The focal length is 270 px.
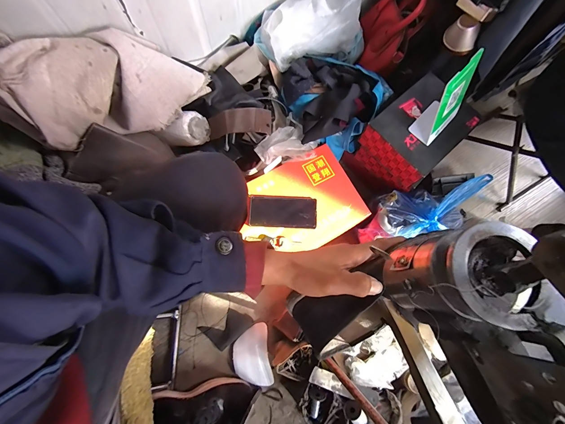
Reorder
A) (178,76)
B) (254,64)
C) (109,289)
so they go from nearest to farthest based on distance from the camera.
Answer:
(109,289), (178,76), (254,64)

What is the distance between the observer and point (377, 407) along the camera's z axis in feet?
1.999

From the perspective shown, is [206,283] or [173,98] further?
[173,98]

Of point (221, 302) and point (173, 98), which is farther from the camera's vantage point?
point (221, 302)

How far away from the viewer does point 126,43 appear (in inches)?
19.48

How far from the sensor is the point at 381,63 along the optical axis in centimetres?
76.8

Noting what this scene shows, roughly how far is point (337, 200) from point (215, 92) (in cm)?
40.5

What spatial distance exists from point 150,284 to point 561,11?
88.3 cm

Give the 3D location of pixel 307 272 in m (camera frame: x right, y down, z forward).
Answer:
(0.028, 0.068, 0.304)

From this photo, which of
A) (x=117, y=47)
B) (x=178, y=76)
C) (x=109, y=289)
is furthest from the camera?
(x=178, y=76)

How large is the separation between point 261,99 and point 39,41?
0.414 m

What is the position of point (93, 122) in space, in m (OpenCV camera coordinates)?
(-0.343, -0.162, 0.494)

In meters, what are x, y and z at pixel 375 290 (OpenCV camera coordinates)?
(0.105, 0.089, 0.309)

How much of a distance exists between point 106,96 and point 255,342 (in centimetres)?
61.7

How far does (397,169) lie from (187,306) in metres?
0.610

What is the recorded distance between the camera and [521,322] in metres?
0.148

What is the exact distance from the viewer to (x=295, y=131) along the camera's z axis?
676 mm

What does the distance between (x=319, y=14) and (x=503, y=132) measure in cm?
65.0

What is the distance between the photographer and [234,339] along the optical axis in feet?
2.226

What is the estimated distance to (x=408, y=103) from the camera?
0.607 m

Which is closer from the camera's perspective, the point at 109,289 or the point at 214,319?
the point at 109,289

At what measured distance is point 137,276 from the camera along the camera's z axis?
0.274 meters

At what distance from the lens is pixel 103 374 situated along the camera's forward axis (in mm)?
334
